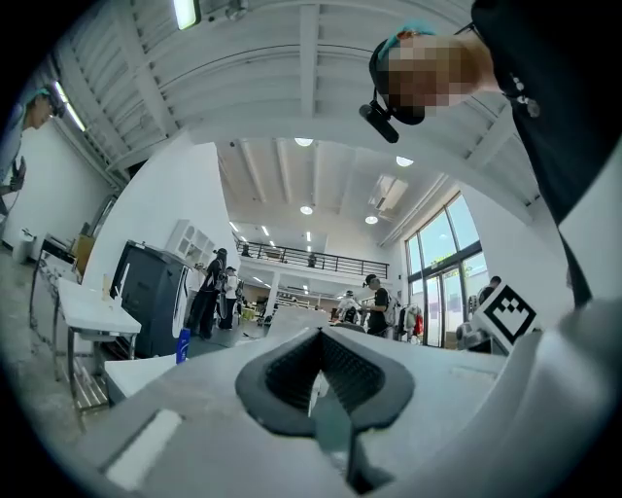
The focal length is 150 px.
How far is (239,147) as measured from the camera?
4.808 meters

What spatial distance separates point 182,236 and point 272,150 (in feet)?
15.826

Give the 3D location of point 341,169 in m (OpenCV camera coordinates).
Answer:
(1.016, -3.152, 5.063)

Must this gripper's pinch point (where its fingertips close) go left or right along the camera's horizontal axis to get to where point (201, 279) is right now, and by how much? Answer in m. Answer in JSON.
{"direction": "left", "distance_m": 2.526}

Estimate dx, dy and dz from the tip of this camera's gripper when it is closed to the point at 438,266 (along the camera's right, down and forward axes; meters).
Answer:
(3.882, 0.394, 3.667)

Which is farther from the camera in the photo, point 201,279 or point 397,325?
point 397,325

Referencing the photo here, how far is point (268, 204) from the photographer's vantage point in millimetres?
7509

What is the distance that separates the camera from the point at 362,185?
211.45 inches

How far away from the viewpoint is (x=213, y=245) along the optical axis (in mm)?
3086

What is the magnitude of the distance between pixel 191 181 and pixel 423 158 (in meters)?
3.627

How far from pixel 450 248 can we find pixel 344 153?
460.0 centimetres

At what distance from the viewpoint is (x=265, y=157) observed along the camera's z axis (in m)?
5.277

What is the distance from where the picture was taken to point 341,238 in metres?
7.046

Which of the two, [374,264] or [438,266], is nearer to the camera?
[438,266]

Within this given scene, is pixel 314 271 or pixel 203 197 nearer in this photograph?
pixel 203 197

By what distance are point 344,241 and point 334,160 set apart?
3.679 meters

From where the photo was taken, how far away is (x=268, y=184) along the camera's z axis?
257.80 inches

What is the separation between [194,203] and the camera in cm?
240.7

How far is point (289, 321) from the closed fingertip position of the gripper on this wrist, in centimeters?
114.3

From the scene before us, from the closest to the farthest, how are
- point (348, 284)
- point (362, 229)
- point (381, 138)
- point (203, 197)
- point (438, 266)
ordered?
1. point (381, 138)
2. point (203, 197)
3. point (438, 266)
4. point (348, 284)
5. point (362, 229)

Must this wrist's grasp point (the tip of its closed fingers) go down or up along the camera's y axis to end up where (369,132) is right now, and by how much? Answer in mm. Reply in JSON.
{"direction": "up", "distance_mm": 1127}

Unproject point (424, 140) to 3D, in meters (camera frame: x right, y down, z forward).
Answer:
(1.100, -1.130, 1.047)

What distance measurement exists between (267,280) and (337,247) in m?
3.884

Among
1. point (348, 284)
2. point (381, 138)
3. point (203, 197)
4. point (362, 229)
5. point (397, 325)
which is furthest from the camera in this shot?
point (362, 229)

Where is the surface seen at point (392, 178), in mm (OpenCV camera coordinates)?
(2519, -2424, 4145)

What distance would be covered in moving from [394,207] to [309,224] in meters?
4.005

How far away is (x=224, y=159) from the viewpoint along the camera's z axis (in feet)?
17.344
